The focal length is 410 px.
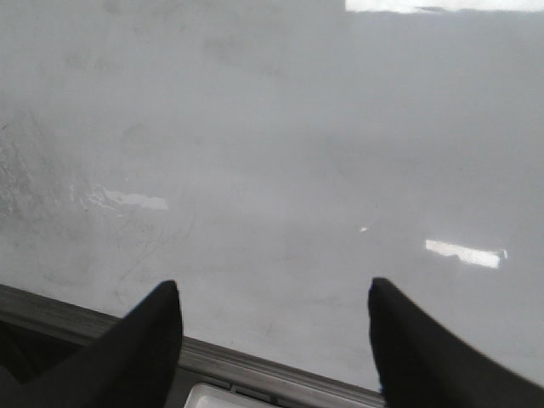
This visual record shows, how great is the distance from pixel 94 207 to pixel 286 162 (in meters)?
0.148

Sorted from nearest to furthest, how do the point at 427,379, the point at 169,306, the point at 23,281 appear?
the point at 427,379, the point at 169,306, the point at 23,281

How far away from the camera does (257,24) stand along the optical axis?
0.275 m

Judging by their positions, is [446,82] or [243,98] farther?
[243,98]

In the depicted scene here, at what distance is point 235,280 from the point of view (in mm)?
276

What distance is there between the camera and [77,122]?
312 mm

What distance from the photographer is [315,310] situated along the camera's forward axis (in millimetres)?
261

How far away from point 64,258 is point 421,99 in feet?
0.895

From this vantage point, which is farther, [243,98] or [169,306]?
[243,98]

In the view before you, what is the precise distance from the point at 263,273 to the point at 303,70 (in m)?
0.133

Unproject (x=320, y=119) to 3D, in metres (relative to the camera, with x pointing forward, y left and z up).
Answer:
(0.263, -0.029, 0.048)

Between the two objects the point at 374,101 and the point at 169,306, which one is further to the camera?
the point at 374,101

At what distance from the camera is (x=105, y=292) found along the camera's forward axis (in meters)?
0.303

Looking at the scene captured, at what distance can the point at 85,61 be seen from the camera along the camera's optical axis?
0.311m

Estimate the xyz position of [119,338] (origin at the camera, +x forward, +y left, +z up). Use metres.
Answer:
(0.082, 0.031, -0.028)

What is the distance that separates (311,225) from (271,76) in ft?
0.330

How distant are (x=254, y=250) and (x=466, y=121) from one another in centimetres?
14.9

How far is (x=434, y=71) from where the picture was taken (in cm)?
24.5

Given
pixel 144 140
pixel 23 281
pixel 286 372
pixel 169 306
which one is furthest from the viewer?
pixel 23 281

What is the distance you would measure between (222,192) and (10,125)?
18.6 cm

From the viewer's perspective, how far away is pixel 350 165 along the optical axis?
0.842 feet

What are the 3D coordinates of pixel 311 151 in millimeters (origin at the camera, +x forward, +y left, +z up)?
(264, -23, 28)

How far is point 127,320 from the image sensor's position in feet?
0.296
